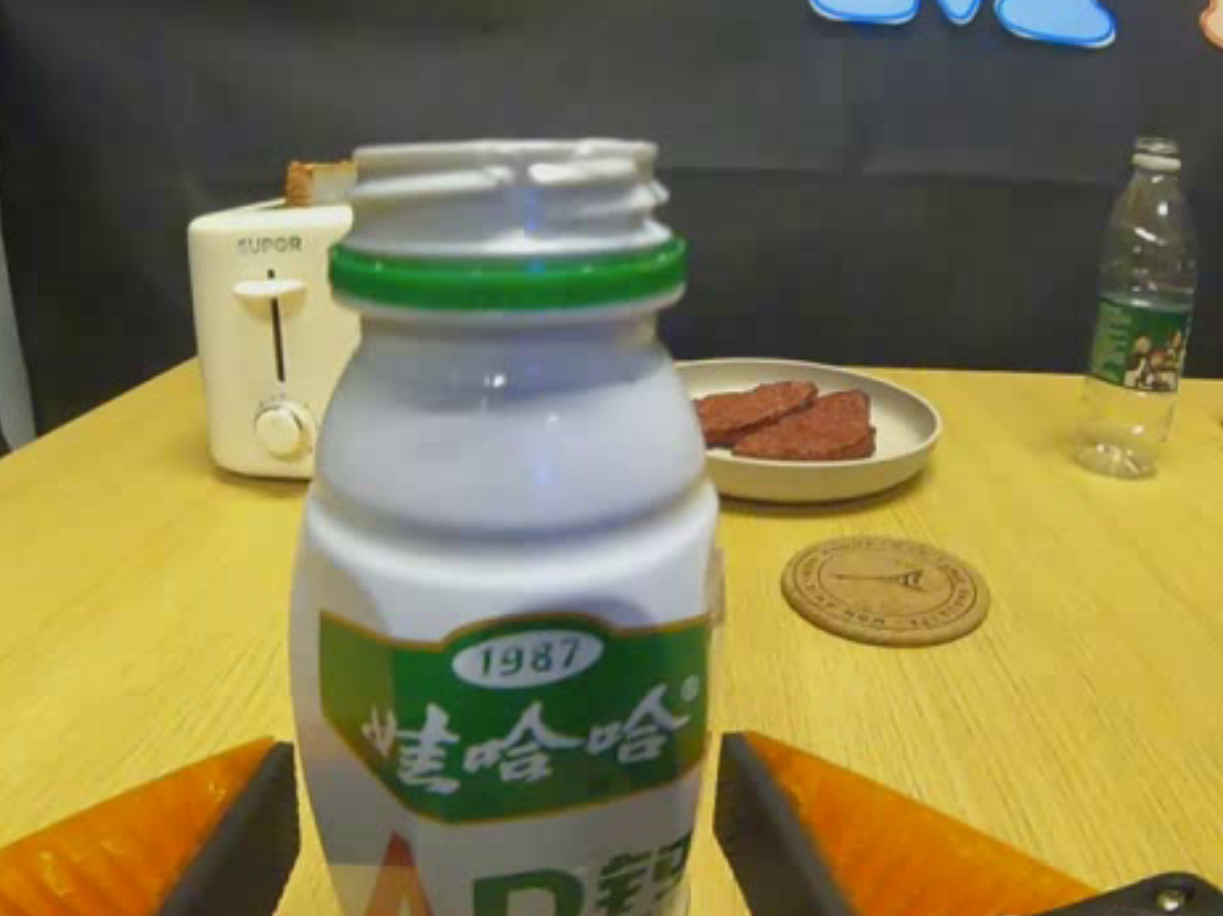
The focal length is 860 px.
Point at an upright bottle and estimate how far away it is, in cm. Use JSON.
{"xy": [506, 618], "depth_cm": 9.1}
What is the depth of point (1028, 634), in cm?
27.8
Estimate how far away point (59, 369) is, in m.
0.88
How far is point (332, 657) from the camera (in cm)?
9.9
